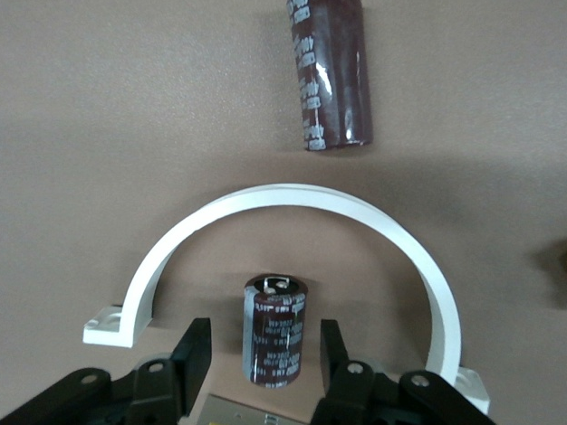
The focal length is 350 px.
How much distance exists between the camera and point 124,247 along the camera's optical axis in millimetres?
184

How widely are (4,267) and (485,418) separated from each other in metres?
0.230

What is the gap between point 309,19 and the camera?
0.443ft

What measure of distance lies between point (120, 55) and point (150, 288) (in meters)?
0.112

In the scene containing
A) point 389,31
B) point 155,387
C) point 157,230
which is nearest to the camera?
point 155,387

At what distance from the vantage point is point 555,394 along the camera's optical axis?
18.5cm

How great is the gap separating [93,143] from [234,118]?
2.82 inches

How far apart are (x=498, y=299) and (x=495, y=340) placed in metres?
0.023

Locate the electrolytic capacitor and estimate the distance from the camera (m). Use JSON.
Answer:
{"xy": [275, 329], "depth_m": 0.159}

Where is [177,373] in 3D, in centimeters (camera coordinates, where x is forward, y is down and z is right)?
(12.0, 5.6, -3.6)

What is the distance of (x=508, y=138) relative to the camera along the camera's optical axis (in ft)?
0.527

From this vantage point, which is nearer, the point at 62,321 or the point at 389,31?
the point at 389,31

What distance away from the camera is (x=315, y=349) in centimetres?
19.0

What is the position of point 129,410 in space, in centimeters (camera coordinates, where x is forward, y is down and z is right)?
(8.7, 5.0, -3.9)

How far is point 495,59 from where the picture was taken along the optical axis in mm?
154

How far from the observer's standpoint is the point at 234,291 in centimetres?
18.6

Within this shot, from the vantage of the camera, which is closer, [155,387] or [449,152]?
[155,387]

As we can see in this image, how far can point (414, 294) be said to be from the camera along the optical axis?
0.587 ft
